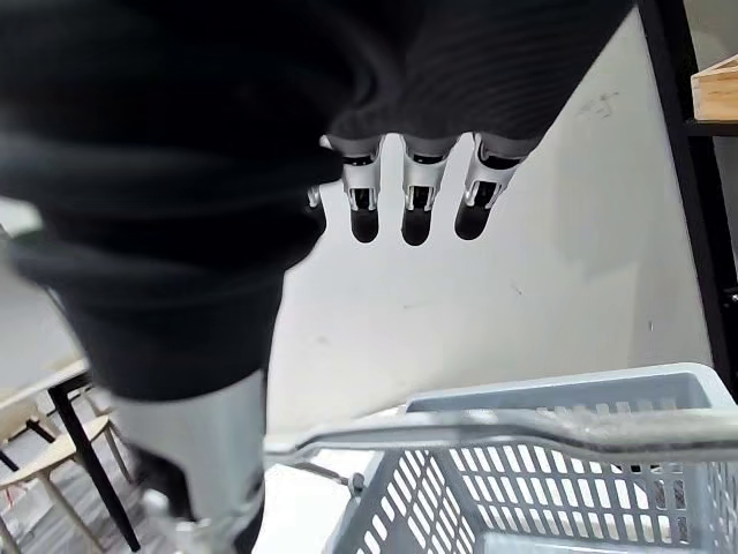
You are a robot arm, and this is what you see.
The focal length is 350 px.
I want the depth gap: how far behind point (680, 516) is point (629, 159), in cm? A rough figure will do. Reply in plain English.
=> by 22 cm
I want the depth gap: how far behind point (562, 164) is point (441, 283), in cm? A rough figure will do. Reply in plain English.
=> by 10 cm
